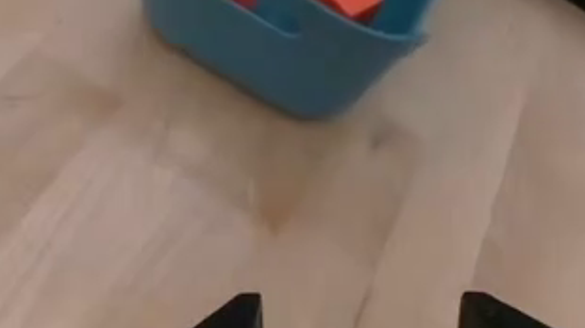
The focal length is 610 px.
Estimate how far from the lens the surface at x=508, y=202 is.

33.4cm

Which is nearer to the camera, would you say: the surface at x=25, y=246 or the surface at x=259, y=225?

The surface at x=25, y=246

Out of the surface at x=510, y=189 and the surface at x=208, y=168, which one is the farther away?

The surface at x=510, y=189

